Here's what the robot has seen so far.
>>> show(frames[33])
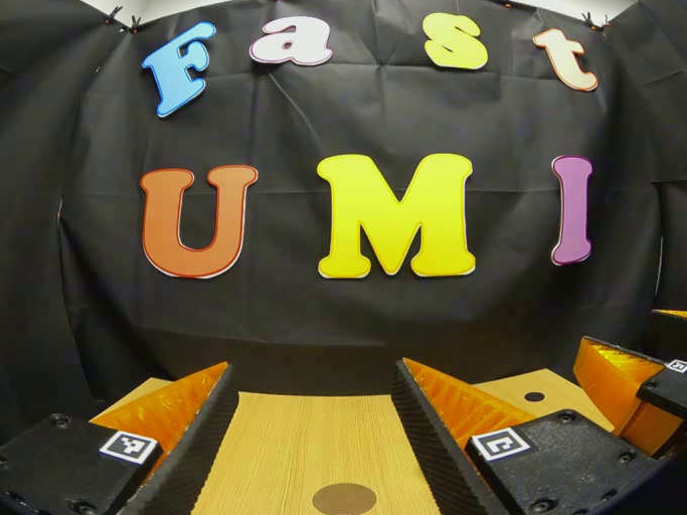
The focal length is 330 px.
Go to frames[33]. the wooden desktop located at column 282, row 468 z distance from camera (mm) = 409
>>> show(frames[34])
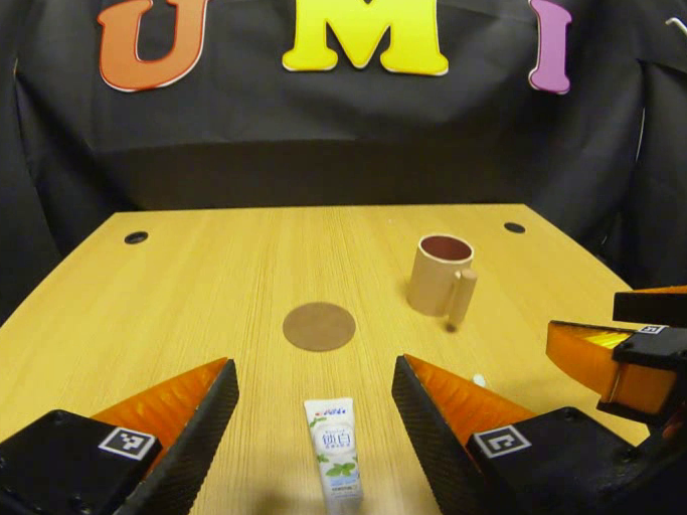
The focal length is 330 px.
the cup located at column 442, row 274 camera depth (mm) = 370
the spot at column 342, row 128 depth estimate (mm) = 610
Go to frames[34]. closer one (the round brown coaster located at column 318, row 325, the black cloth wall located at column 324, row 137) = round brown coaster
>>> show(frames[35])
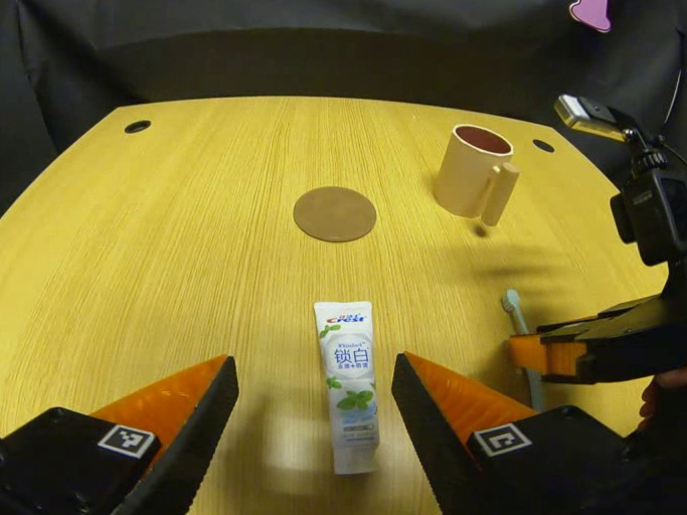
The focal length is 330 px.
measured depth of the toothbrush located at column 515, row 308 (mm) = 264
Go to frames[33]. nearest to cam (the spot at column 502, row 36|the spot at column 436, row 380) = spot at column 436, row 380
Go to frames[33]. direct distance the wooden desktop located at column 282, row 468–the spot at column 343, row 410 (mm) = 227
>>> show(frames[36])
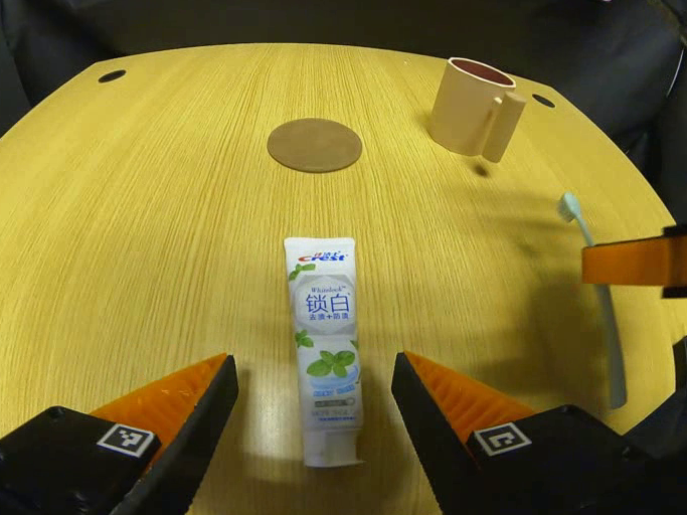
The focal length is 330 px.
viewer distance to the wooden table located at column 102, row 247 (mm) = 190
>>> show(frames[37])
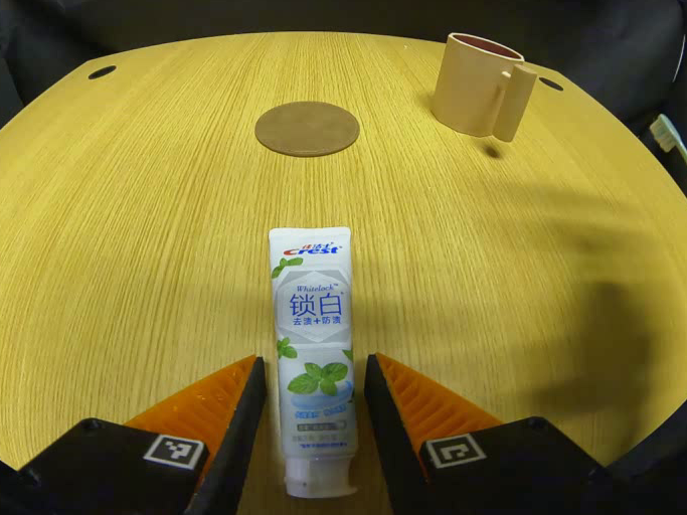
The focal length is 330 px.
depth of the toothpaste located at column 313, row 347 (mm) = 136
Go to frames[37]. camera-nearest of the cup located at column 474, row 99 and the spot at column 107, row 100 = cup located at column 474, row 99
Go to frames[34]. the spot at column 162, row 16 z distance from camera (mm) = 393
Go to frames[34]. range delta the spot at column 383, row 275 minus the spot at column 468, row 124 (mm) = -145
